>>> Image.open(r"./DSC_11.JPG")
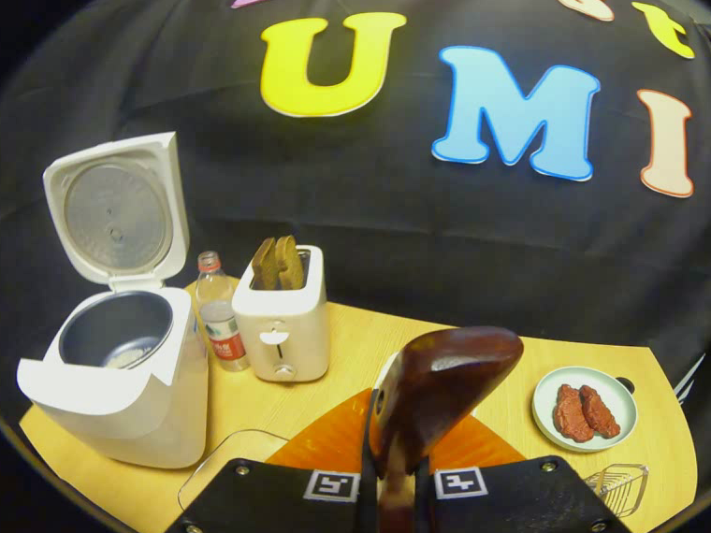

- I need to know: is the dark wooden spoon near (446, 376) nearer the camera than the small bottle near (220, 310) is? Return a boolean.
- true
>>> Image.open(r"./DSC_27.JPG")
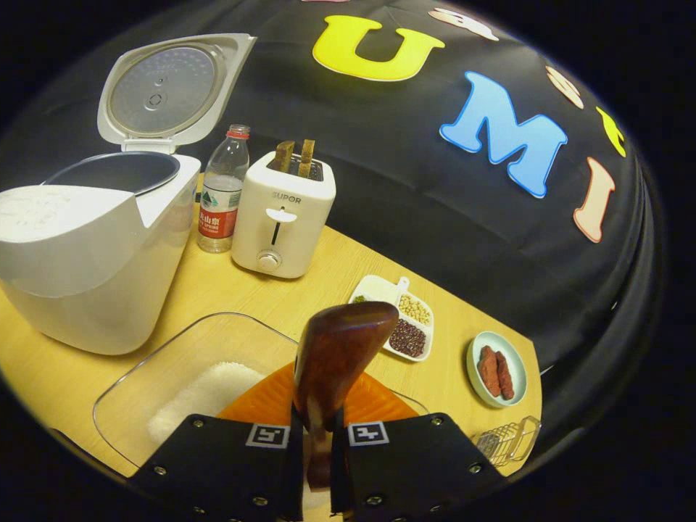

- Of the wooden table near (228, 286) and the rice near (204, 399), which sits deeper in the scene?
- the wooden table
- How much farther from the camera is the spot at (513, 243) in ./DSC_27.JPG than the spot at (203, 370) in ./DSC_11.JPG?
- 17 cm
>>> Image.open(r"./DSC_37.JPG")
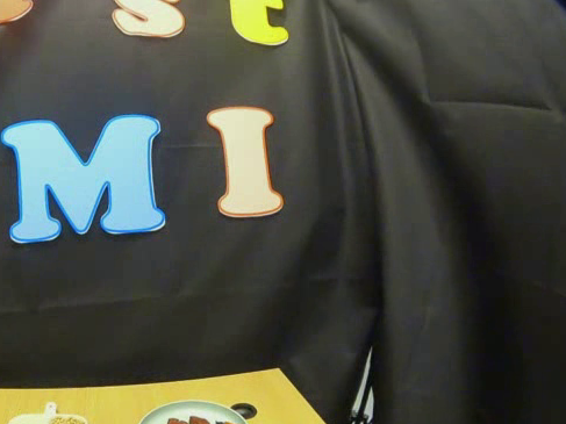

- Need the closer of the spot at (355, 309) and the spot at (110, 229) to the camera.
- the spot at (110, 229)
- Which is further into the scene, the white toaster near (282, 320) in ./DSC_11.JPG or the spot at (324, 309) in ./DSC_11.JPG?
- the spot at (324, 309) in ./DSC_11.JPG
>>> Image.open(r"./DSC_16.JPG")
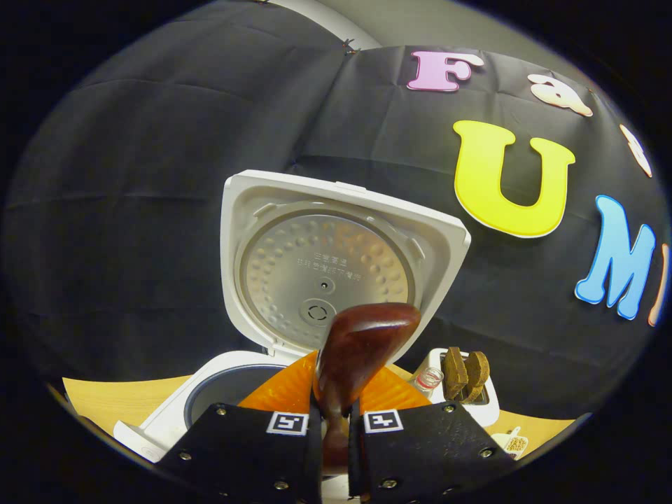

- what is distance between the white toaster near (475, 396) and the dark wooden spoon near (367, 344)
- 27 cm
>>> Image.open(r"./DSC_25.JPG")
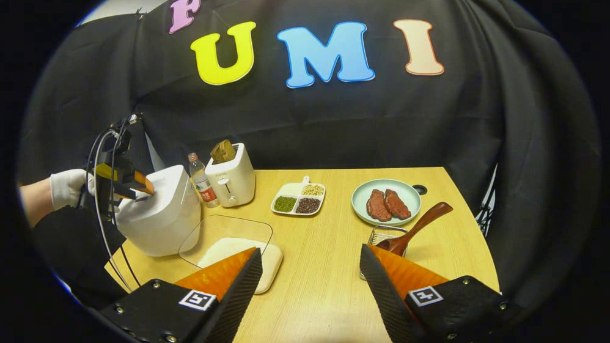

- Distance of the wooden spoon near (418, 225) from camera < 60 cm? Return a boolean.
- true
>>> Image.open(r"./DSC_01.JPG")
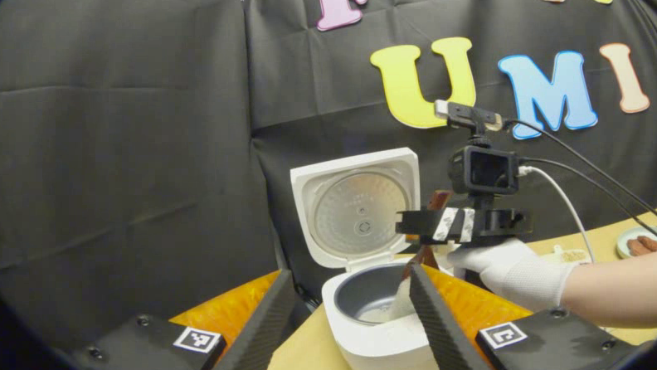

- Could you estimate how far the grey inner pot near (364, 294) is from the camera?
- 58 cm
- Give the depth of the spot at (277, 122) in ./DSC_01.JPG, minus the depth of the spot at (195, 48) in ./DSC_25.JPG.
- 39 cm
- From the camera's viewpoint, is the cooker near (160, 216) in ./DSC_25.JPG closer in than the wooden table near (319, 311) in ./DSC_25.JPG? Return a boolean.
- false
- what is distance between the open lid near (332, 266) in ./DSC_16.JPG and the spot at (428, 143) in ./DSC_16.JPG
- 62 cm
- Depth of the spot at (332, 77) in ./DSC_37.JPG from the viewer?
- 106 cm
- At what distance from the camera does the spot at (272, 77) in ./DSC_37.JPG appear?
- 96 cm
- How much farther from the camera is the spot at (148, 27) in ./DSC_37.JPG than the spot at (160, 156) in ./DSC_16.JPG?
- 22 cm
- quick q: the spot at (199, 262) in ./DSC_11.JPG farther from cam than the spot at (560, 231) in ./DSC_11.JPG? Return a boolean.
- false
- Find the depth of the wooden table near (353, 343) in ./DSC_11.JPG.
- 51 cm
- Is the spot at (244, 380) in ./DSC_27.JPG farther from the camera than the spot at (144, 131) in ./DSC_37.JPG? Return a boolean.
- false
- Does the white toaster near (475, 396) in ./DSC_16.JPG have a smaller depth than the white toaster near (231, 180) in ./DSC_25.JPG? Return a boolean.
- true
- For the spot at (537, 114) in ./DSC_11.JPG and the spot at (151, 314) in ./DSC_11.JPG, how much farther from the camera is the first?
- 8 cm
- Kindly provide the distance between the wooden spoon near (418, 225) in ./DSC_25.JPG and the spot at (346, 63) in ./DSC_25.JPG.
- 65 cm
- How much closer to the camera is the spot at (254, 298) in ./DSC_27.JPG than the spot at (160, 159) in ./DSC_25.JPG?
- 60 cm
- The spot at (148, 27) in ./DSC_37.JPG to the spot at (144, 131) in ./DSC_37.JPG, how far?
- 33 cm
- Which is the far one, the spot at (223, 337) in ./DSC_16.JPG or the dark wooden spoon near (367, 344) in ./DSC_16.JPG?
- the spot at (223, 337) in ./DSC_16.JPG
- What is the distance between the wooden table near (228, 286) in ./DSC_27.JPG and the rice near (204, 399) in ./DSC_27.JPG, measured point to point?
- 17 cm
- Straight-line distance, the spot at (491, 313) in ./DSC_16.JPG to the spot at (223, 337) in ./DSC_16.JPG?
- 82 cm
